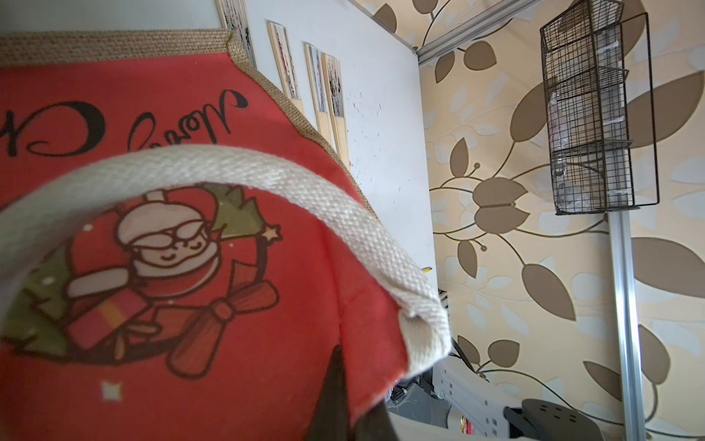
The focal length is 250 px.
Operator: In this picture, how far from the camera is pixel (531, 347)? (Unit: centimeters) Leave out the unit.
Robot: 65.8
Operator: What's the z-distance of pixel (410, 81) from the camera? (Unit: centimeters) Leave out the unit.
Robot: 71.4
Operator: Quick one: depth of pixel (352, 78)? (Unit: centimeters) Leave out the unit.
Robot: 52.1
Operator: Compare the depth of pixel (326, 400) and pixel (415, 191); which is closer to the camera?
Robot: pixel (326, 400)
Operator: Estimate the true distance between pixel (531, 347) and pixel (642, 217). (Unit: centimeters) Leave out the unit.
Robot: 37.9
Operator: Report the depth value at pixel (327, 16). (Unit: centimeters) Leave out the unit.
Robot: 48.0
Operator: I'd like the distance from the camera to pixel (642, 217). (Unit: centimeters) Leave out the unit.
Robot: 50.4
